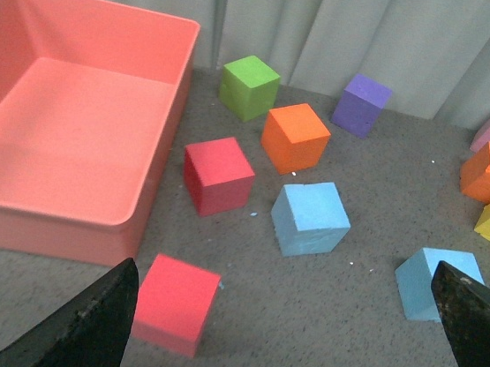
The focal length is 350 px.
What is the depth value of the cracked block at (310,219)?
It's 0.364 metres away.
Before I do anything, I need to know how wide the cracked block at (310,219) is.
Around 0.084 metres across.
